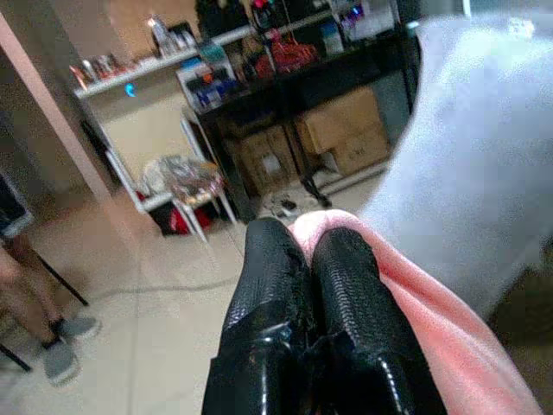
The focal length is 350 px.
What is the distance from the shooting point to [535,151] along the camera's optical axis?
0.373 meters

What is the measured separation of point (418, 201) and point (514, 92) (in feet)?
0.528

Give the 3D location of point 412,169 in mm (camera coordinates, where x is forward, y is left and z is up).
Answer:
(479, -184, 46)

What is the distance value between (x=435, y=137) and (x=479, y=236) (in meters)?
0.138

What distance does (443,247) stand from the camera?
43.9 cm

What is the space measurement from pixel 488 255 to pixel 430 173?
0.120m

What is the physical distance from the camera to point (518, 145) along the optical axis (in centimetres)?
38.2

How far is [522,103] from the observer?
0.380 meters

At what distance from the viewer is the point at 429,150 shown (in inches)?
18.12

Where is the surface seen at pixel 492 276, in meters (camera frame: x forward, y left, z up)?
(0.427, -0.261, -0.089)

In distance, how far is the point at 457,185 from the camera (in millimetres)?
424

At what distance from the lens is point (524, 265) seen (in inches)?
16.95

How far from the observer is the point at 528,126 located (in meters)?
0.375

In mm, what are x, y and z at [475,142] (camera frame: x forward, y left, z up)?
(412, -233, 72)

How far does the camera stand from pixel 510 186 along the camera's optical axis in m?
0.390

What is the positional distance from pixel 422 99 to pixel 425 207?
0.542 feet

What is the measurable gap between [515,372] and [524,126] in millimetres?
354

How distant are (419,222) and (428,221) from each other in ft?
0.040
